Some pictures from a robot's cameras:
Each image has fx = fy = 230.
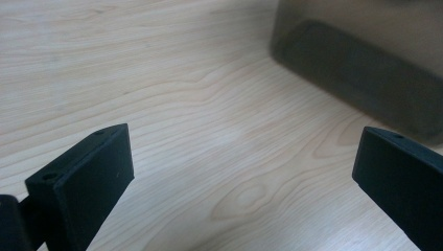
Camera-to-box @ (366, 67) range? The distance from the camera to the box @ (366, 67) is 10.3 inches.
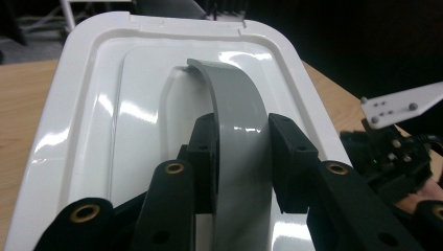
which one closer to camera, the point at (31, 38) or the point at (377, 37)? Between the point at (31, 38) and the point at (377, 37), the lens is nearest to the point at (377, 37).
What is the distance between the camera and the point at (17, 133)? The camera depth at the point at (17, 133) is 12.1 inches.
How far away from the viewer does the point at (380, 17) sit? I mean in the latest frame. The image puts the point at (380, 17) at a depth of 39.0 inches.
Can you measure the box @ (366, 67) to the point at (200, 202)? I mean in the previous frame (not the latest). The box @ (366, 67) and the point at (200, 202) sit about 9.5 inches from each other.
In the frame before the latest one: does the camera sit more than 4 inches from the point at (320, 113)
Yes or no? Yes
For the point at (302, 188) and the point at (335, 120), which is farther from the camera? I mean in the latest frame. Comparing the point at (302, 188) with the point at (335, 120), the object at greater depth is the point at (335, 120).
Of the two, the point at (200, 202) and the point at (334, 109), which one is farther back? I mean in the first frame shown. Ranking the point at (200, 202) and the point at (334, 109) by depth, the farther comes out as the point at (334, 109).
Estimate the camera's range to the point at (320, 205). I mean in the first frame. The distance from the camera to the point at (320, 205) comes out to 6.5 inches.
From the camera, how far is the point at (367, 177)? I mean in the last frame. The depth of the point at (367, 177) is 9.2 inches.
